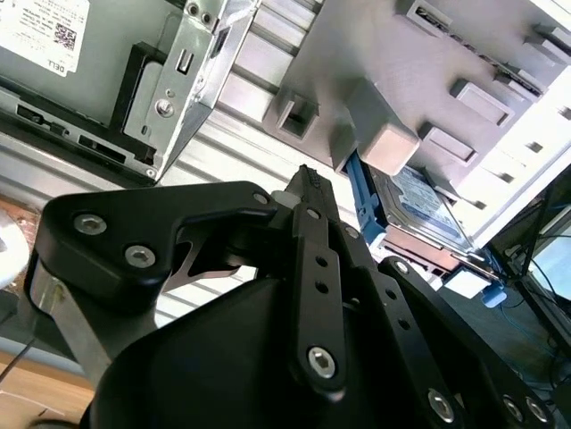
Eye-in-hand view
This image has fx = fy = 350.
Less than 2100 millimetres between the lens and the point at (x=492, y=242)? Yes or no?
yes
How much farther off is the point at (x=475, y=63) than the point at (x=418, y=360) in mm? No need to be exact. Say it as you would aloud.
two hundred forty millimetres
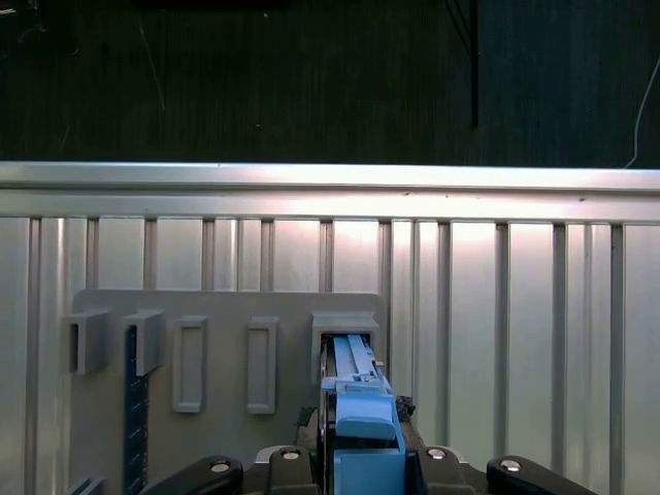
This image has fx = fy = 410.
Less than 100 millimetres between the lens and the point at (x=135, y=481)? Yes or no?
no
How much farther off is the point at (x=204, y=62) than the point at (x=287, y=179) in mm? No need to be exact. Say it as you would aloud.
eight hundred twelve millimetres
